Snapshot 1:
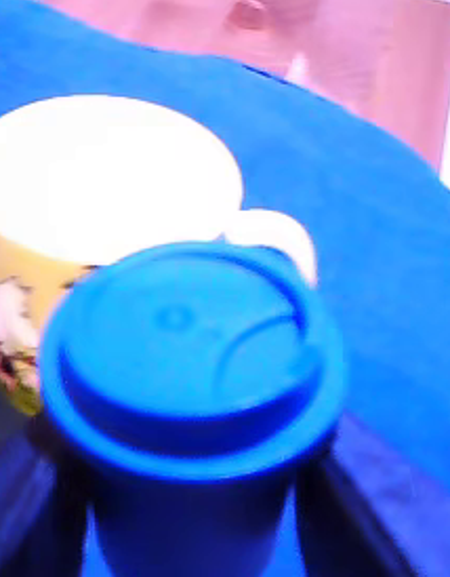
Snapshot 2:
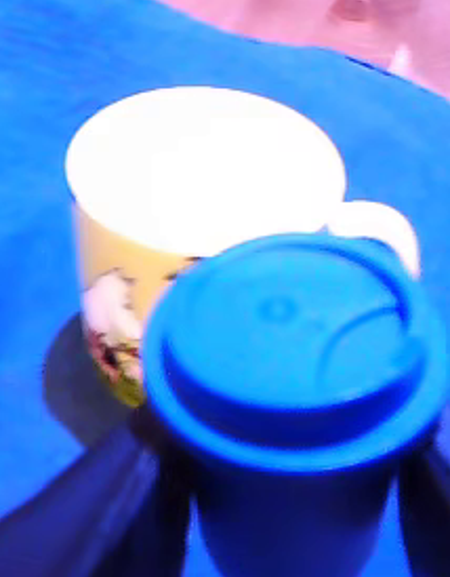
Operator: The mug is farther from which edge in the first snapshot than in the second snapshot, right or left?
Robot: right
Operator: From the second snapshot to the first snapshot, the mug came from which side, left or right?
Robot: right
